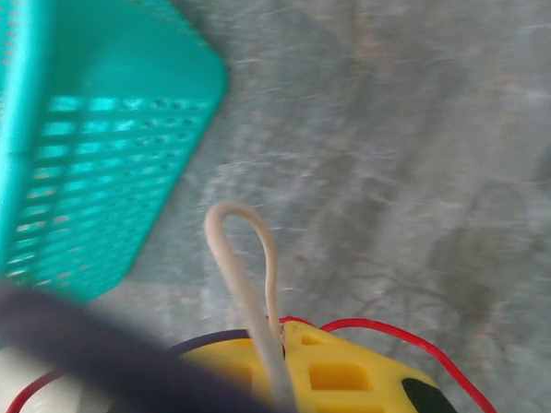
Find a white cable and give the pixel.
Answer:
[251, 279]

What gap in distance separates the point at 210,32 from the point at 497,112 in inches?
6.03

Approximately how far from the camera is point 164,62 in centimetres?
14.8

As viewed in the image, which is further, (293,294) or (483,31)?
(293,294)

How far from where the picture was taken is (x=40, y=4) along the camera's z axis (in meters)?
0.089

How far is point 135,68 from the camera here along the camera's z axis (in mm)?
135

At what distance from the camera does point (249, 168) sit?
0.189 m

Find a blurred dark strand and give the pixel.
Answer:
(103, 344)

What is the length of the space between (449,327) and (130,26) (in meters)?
0.159

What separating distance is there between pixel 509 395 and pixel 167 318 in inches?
7.84

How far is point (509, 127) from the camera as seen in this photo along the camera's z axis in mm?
114

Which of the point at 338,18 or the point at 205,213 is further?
the point at 205,213

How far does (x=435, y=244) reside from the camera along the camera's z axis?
131 mm

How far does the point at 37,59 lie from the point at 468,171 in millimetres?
135

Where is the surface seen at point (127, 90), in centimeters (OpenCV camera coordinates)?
(-5.6, -4.4, 13.7)

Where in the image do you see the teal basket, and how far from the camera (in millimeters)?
(84,141), 136 millimeters

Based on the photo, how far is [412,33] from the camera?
0.431 ft

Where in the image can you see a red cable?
(416, 341)

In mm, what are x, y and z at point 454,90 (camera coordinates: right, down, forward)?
(63, -40, 124)

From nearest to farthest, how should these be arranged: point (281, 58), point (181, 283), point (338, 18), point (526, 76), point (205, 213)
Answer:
point (526, 76), point (338, 18), point (281, 58), point (205, 213), point (181, 283)

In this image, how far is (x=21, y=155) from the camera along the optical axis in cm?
11.0
